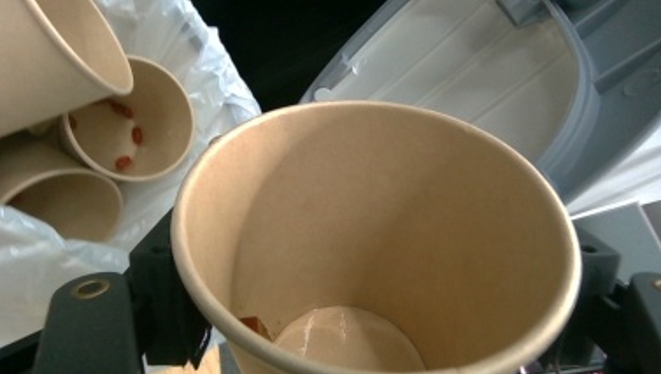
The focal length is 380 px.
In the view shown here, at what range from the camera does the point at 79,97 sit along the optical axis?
162mm

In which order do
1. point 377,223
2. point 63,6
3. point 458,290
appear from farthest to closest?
1. point 63,6
2. point 377,223
3. point 458,290

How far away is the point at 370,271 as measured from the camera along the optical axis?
0.484 feet

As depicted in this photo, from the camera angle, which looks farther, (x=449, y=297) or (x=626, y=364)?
(x=449, y=297)

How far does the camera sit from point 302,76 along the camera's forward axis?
4.902 feet

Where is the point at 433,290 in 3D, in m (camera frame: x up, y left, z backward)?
(-0.033, -0.033, -0.121)

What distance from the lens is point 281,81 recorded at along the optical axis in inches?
59.85

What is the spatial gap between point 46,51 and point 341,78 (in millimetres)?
167

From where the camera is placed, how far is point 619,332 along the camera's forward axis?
0.066 meters

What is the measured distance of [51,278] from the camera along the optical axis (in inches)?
4.72

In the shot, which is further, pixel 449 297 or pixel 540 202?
pixel 449 297

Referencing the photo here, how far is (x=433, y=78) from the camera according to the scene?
0.631ft

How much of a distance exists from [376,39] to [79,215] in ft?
0.724

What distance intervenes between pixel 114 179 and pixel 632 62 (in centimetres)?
25.5

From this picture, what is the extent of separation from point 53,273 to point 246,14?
164.9cm

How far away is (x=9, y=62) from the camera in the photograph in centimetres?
14.5

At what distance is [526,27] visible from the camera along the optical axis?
0.157m

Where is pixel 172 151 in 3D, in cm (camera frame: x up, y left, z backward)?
(2.4, 10.7, -25.4)

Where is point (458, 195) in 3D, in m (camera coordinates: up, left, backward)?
(-0.002, -0.033, -0.100)

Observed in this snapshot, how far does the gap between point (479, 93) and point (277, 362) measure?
147mm

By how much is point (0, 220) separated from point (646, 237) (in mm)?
2119

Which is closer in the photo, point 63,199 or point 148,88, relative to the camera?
point 63,199

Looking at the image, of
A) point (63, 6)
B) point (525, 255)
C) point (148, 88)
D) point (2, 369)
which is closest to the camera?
point (2, 369)
